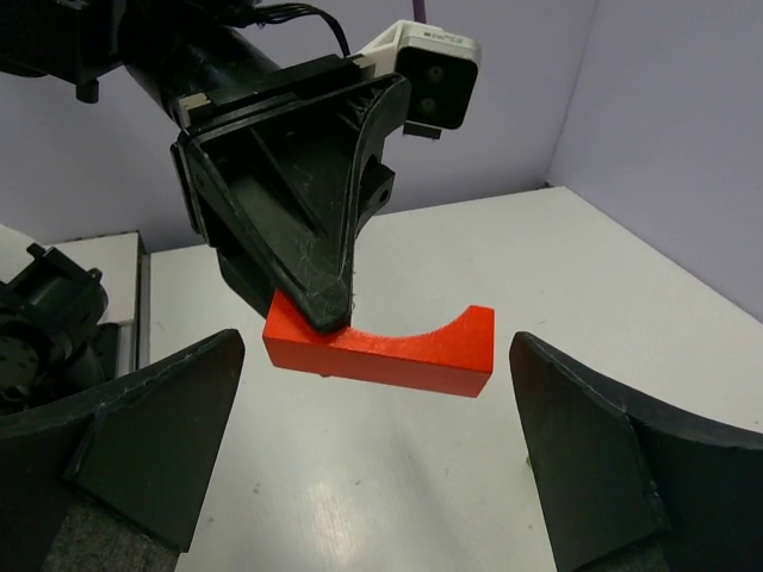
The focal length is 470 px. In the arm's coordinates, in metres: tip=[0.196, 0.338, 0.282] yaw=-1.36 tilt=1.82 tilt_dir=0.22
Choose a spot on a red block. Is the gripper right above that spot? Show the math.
Red block: at (394, 352)
Where the gripper would land: (373, 351)
Gap right in the image ≈ 0.006 m
Gap up in the image ≈ 0.001 m
Image right, in the arm's axes = (cos(yaw), sin(yaw)) = (cos(-1.36), sin(-1.36)) = (0.209, -0.978)
Image up, in the arm's axes = (-sin(yaw), cos(yaw)) = (0.978, 0.209)
Move = gap right * image right + gap up * image up = 0.006 * (0.209, -0.978) + 0.001 * (0.978, 0.209) = (0.002, -0.006) m
New position = tip + move = (0.196, 0.338) + (0.002, -0.006) = (0.198, 0.332) m
Distance to move = sqrt(0.002^2 + (-0.006)^2) = 0.006 m
Lined up (within 0.02 m)? 0.006 < 0.02, so yes
